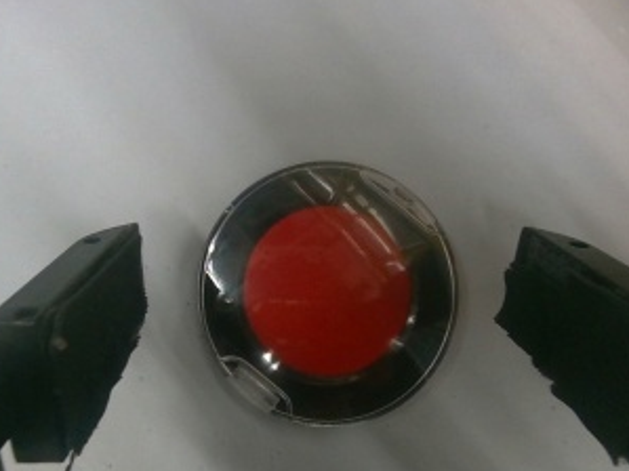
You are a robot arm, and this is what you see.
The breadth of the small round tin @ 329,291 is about 6.0 cm.
